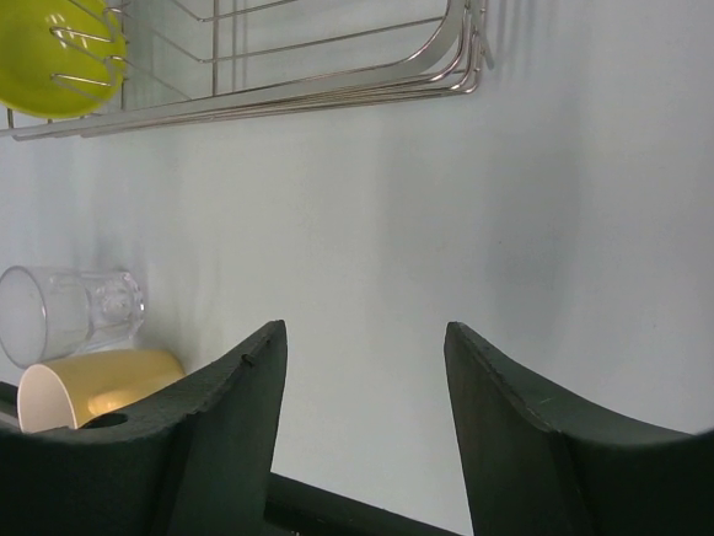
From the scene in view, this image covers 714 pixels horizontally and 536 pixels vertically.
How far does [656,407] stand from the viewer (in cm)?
23.8

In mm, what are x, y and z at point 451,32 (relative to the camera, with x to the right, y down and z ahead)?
(36, -89, 181)

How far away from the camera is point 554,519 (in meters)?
0.063

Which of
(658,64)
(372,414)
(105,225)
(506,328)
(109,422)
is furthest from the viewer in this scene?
(105,225)

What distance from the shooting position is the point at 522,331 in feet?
0.883

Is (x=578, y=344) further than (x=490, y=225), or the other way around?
(x=490, y=225)

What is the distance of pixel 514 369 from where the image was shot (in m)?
0.102

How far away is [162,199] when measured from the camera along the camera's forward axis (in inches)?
16.60

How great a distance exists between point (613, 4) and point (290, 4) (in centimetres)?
20.7

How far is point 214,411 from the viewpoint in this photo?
8.4 centimetres

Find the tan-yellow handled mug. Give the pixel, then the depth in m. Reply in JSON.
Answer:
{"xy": [92, 387], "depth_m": 0.344}

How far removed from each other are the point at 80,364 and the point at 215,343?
3.86 inches

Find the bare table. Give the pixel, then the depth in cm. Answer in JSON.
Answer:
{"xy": [525, 203], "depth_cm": 26.5}

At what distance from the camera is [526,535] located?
7.5cm

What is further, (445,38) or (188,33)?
(188,33)

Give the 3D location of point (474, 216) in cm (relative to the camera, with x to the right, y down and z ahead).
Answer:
(6.9, -3.0, 28.0)

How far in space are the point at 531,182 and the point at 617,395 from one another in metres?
0.122

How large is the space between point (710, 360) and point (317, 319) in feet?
0.760

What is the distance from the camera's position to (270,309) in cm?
36.6

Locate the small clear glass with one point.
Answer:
(63, 312)
